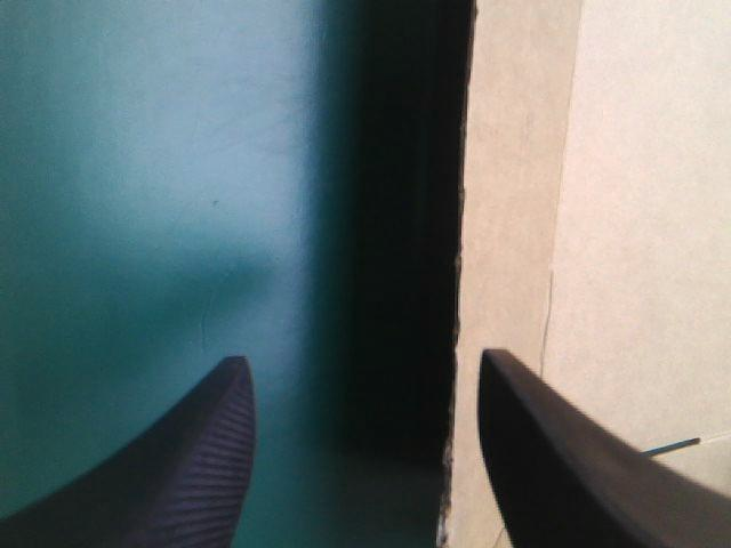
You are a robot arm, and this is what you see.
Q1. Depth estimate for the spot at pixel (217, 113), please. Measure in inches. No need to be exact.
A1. Around 6 inches

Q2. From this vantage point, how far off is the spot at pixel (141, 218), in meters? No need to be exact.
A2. Around 0.16 meters

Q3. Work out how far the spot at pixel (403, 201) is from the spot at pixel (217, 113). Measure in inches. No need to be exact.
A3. Around 3 inches

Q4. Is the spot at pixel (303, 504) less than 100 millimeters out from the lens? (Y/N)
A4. N

